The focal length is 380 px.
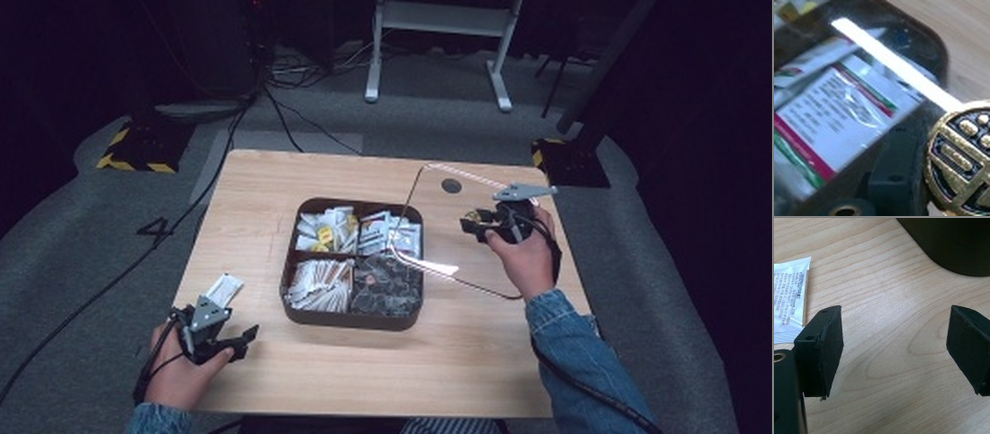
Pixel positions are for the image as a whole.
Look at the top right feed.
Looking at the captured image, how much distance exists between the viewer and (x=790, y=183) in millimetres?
207

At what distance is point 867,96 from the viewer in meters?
0.23

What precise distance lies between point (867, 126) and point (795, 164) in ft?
0.14

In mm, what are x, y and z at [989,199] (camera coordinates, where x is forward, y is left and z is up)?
(78, -23, -20)

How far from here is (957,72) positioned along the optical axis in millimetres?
306

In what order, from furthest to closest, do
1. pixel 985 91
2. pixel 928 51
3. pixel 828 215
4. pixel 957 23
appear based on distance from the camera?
pixel 957 23
pixel 985 91
pixel 928 51
pixel 828 215

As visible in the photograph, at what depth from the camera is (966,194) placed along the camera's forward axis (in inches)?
3.14

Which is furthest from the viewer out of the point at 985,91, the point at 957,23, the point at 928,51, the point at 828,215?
the point at 957,23

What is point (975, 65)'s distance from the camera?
309mm

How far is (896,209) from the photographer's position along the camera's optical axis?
0.07 m

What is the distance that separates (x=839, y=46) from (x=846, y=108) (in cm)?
5.4

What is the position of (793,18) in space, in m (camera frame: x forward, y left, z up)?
(0.295, 0.062, 0.065)

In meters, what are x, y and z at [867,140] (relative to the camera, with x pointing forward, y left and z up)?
(0.216, 0.007, -0.018)

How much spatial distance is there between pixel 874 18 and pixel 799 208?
0.14 metres

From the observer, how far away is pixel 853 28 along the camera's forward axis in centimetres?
27.3

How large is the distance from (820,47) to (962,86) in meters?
0.11

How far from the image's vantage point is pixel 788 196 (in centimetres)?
20.3

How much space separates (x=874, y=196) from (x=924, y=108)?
5.86 inches

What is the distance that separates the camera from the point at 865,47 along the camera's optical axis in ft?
0.84

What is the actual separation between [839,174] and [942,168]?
11.9 cm

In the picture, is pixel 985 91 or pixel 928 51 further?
pixel 985 91

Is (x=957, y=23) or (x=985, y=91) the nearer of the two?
(x=985, y=91)
